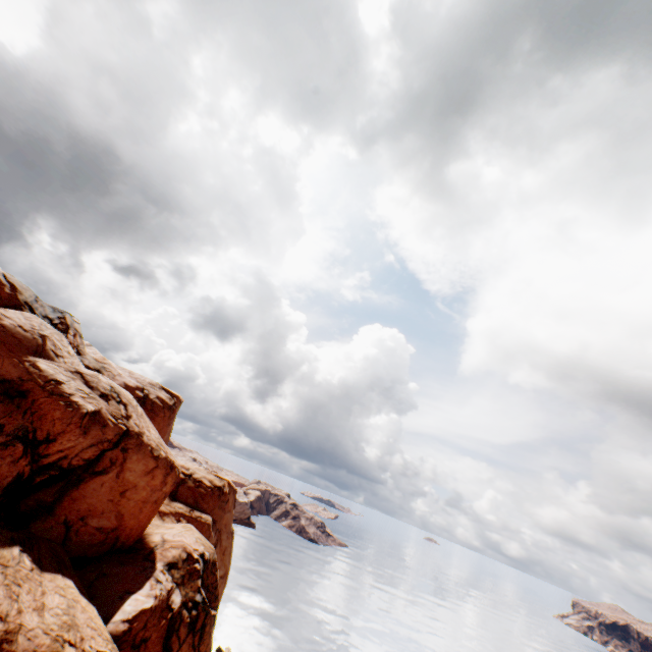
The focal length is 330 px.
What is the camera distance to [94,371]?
31.8m

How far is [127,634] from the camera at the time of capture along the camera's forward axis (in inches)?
813

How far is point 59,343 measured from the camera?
2798 centimetres

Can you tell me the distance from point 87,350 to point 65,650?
2507cm

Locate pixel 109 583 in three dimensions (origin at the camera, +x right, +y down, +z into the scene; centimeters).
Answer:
(-1609, 1912, 2423)

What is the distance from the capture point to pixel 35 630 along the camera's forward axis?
1544 cm

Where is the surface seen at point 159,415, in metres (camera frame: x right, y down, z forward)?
(-19.16, 10.25, 37.50)

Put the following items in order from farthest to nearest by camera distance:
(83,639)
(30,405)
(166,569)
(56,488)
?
(166,569), (56,488), (30,405), (83,639)

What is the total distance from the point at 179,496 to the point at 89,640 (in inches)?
1177

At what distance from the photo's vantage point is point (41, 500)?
23.8 m

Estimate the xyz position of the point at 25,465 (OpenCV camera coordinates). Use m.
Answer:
(-20.02, 9.28, 21.75)

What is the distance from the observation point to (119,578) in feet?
81.3

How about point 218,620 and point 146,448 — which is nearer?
point 146,448

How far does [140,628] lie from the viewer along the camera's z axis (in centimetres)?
2159

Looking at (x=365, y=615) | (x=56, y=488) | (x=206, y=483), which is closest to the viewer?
(x=56, y=488)

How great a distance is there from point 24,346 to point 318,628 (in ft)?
229

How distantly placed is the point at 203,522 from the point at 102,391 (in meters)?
25.7

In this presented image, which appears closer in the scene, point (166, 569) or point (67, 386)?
point (67, 386)

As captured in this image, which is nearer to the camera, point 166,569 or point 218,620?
point 166,569

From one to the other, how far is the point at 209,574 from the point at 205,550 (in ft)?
6.56

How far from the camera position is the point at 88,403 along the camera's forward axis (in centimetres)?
2538

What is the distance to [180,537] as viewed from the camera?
1228 inches

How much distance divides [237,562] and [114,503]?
217 feet
